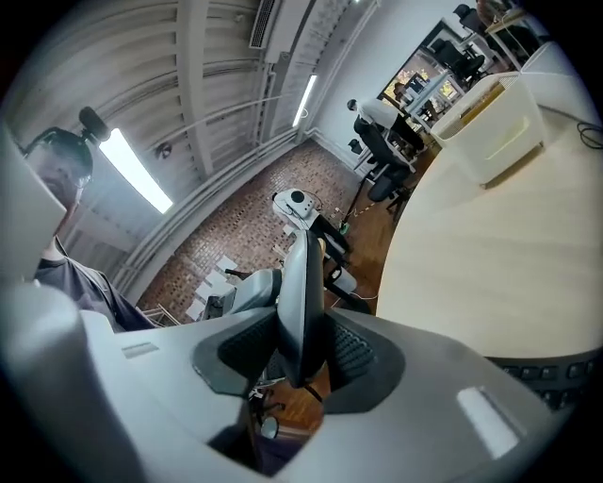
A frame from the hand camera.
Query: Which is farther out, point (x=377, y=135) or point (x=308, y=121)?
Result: Point (x=308, y=121), I'd say.
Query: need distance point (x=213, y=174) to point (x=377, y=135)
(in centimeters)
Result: Around 243 centimeters.
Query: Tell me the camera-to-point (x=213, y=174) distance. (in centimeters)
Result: Depth: 207 centimeters.
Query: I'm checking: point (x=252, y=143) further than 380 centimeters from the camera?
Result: No.
